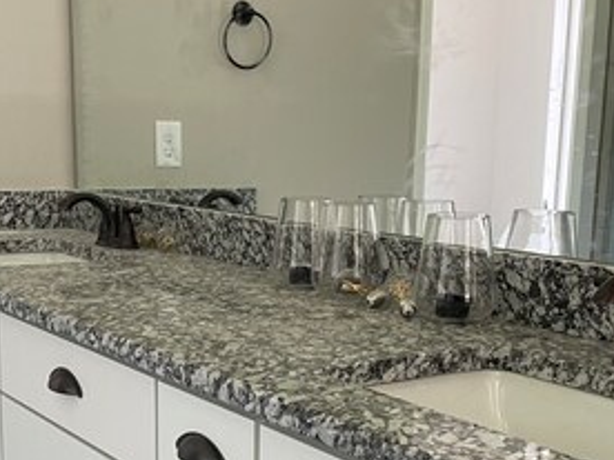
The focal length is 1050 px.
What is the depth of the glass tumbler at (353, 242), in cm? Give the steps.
Opposite edges: (357, 200), (357, 295)
True size ≈ 16.8 cm
Apparent size = 295 − 200 = 95 px
Distance = focal length × true size / apparent size = 1050 × 16.8 / 95 = 185.7 cm
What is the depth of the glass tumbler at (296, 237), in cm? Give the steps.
Opposite edges: (304, 197), (295, 288)
True size ≈ 16.5 cm
Apparent size = √((304 − 295)² + (288 − 197)²) = 91 px
Distance = focal length × true size / apparent size = 1050 × 16.5 / 91 = 190.4 cm
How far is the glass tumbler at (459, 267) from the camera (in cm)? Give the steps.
Opposite edges: (454, 212), (454, 323)
True size ≈ 16.5 cm
Apparent size = 323 − 212 = 111 px
Distance = focal length × true size / apparent size = 1050 × 16.5 / 111 = 156.1 cm
